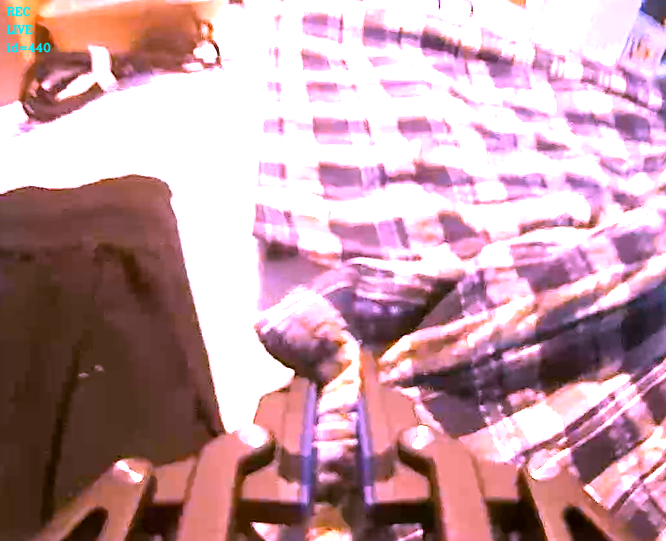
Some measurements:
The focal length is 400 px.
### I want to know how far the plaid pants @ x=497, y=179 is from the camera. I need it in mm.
198

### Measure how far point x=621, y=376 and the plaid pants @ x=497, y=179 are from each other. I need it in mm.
120

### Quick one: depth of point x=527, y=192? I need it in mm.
193

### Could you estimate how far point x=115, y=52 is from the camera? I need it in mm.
207

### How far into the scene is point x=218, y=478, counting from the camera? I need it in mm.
63

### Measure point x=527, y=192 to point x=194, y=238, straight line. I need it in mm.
168

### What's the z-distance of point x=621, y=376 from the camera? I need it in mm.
130

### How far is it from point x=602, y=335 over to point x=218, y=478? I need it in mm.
144

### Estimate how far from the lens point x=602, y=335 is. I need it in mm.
130

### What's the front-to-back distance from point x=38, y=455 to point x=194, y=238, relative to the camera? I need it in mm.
82

